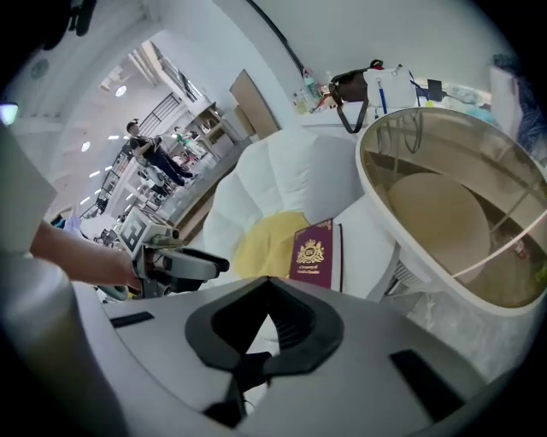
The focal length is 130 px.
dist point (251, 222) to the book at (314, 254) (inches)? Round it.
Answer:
19 in
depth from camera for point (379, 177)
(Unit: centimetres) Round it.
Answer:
28 cm
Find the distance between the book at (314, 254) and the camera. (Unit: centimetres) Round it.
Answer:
31 cm
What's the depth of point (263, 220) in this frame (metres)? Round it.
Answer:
0.69 m
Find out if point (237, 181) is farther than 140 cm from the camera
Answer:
no
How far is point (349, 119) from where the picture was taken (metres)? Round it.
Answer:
0.60 m
